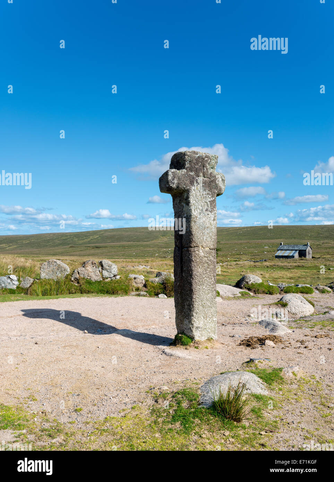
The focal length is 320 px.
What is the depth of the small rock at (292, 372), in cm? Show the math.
Endpoints: (282, 372), (300, 369)
True size ≈ 36.4 cm
Size in the image = √((300 − 282)² + (372 − 369)²) = 18 px
Depth = focal length × true size ÷ size in the image = 320 × 36.4 ÷ 18 = 647.1 cm
